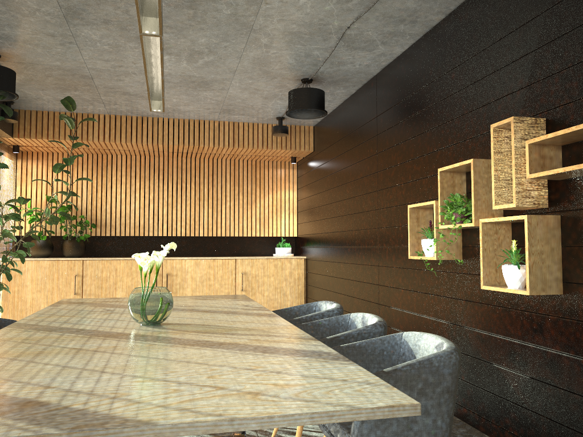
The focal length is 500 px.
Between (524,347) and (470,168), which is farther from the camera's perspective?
(470,168)

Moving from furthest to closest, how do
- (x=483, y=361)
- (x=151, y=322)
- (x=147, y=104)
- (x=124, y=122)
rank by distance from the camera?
(x=124, y=122) > (x=147, y=104) > (x=483, y=361) > (x=151, y=322)

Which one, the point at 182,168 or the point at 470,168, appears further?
the point at 182,168

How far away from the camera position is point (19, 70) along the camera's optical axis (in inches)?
231

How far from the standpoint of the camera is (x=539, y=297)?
332 centimetres

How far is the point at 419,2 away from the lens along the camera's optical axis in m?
4.25

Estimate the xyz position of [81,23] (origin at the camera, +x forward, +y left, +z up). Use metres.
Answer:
(4.64, 1.93, 1.79)

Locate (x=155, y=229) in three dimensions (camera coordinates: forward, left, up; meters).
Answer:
(8.97, 2.42, -0.20)

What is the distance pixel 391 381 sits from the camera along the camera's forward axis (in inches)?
94.3

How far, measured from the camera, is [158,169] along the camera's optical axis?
9244 mm

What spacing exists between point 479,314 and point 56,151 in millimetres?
7389

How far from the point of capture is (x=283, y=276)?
8.86 metres

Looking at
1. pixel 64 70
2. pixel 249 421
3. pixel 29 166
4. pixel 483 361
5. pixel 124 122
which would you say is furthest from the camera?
pixel 29 166

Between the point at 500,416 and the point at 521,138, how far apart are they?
2.02 metres

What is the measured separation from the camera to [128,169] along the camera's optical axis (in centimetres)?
893

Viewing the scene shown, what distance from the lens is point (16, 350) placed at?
8.22 feet

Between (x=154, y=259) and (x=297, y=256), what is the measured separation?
5642 millimetres

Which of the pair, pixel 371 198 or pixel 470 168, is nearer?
pixel 470 168

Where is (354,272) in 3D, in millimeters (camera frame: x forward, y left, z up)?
(6634, -827, -714)

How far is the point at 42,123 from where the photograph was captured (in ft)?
25.0

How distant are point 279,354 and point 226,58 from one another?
3.97 m

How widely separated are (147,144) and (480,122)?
5.98m

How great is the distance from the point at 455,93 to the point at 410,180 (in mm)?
1063
